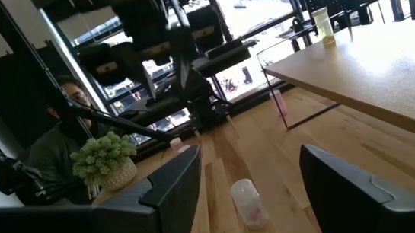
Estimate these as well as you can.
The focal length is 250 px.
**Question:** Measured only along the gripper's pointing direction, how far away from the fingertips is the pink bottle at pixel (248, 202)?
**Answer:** 157 mm

